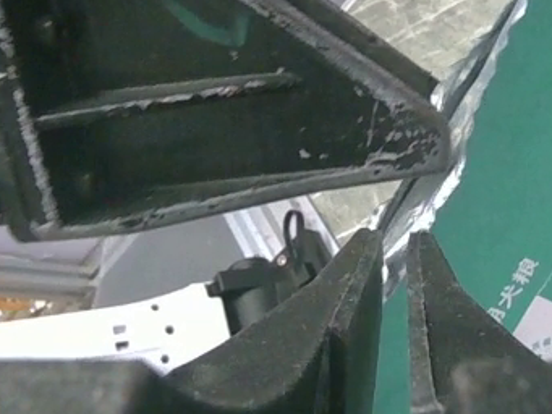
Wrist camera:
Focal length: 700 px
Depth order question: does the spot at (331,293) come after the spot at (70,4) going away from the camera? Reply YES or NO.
NO
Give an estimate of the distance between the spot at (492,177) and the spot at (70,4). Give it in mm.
100 millimetres
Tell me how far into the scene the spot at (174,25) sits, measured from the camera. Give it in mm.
142 millimetres
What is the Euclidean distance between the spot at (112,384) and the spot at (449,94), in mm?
128 millimetres
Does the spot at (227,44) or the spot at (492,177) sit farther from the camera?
the spot at (492,177)
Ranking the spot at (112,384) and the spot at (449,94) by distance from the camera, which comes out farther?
the spot at (449,94)
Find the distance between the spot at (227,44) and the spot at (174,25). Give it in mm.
11 millimetres
